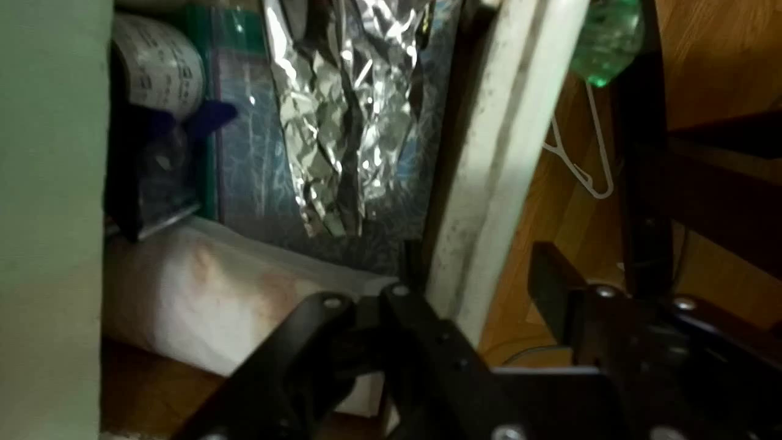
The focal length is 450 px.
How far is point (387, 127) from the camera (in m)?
0.225
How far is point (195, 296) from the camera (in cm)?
24.0
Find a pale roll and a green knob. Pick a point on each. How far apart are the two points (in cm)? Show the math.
Pale roll: at (226, 293), depth ≈ 23.7 cm
Green knob: at (611, 43), depth ≈ 16.9 cm
Offset in the image plane ≈ 20.0 cm
Depth offset = 23.7 − 16.9 = 6.8 cm
Straight-line distance = √(offset in the image plane² + depth offset²) = √(20.0² + 6.8²) = 21.1 cm
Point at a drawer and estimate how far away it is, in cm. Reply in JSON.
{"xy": [490, 184], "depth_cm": 14.2}
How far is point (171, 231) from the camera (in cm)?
24.4
